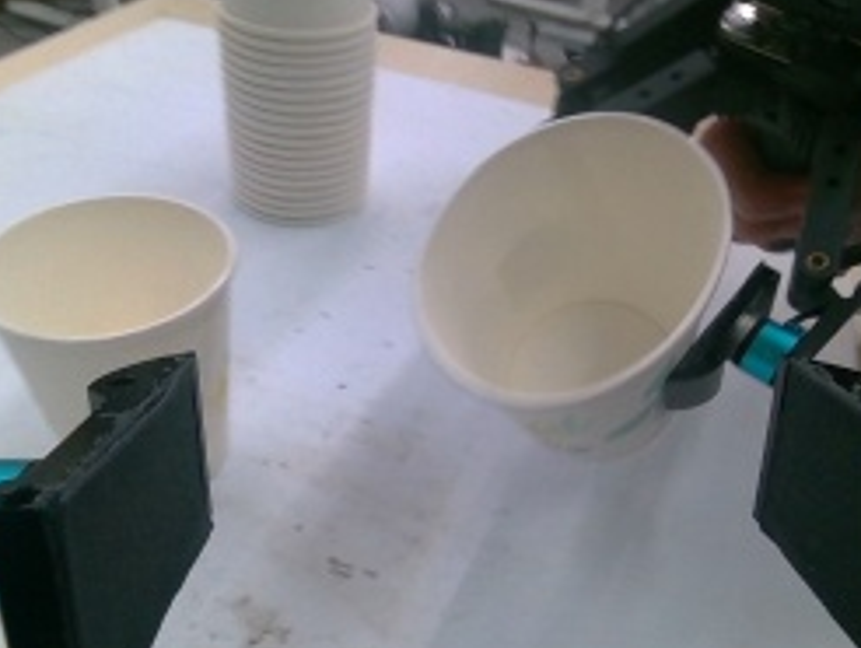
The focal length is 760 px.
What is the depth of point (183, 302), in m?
0.252
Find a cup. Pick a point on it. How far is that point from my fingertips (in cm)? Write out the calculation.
Where the fingertips would meet: at (481, 442), depth ≈ 11.4 cm
Cup: at (579, 243), depth ≈ 20.3 cm
Forward = object depth − fingertip depth = 20.3 − 11.4 = 8.9 cm
Right of the fingertips ≈ 3.4 cm
Down from the fingertips ≈ -4.7 cm
Total distance = √(forward² + right² + down²) = √(8.9² + 3.4² + (-4.7)²) = 10.6 cm
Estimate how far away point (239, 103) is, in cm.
35.0
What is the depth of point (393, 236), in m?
0.384
